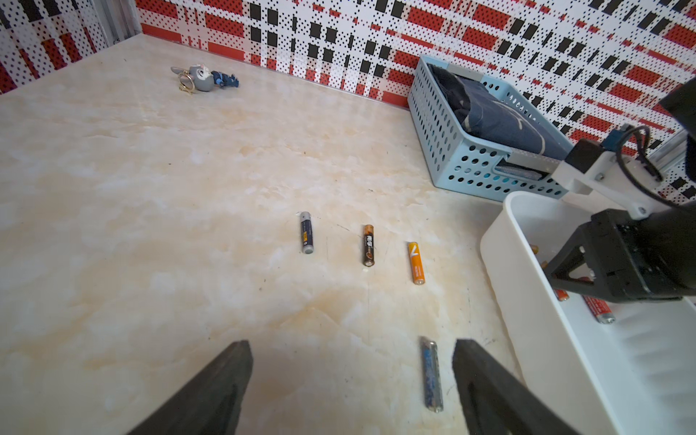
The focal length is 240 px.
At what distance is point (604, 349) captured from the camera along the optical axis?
0.246 meters

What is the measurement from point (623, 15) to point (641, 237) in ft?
1.676

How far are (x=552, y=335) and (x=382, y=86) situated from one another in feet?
1.677

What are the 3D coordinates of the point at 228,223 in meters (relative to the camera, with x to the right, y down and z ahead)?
(-0.116, 0.007, 0.229)

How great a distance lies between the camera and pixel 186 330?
0.168 meters

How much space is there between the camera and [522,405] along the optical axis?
63 mm

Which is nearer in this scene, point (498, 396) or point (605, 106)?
point (498, 396)

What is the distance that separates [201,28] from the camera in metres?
0.465

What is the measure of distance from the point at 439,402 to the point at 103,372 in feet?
0.701

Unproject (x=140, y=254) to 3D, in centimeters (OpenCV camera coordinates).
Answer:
(-16.6, 2.9, 19.2)

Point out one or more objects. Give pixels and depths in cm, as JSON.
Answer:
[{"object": "beige marble-look tabletop", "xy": [150, 226], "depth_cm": 20.8}, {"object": "light blue perforated basket", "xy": [452, 150], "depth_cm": 31.1}]

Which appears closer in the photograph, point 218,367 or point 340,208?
point 218,367

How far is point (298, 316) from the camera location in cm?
19.2

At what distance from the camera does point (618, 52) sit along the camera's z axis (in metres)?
0.487

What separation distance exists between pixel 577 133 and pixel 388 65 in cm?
50.1

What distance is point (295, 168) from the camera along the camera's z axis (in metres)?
0.303

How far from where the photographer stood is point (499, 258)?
24.8 centimetres

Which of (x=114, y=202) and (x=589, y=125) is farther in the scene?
(x=589, y=125)
